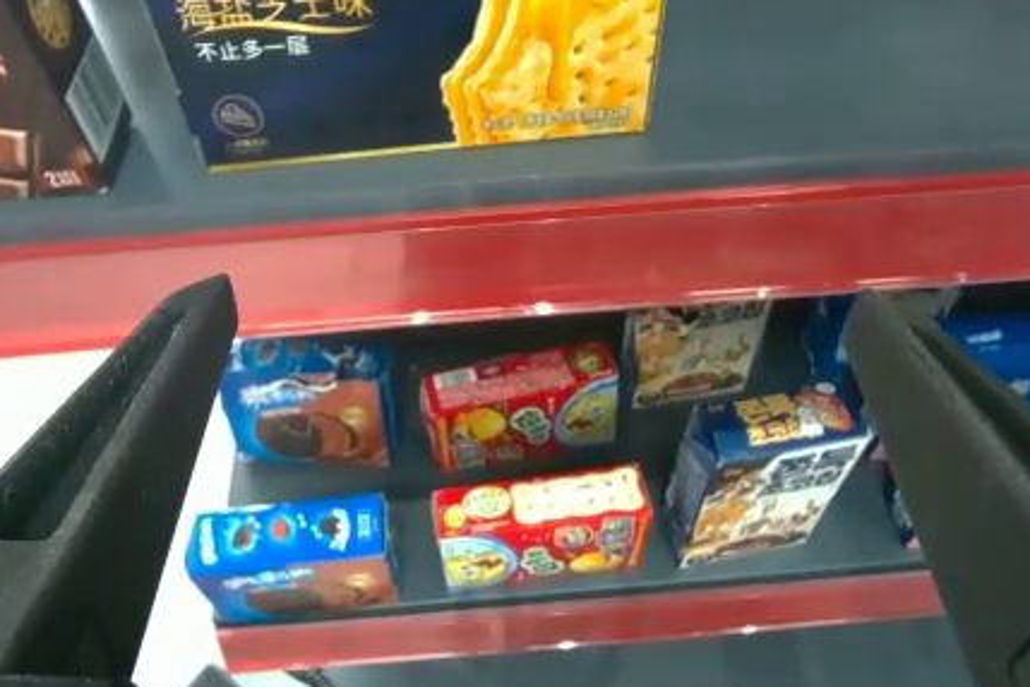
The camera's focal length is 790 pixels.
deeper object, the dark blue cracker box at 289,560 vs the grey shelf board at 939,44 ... the dark blue cracker box
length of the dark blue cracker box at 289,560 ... 13 centimeters
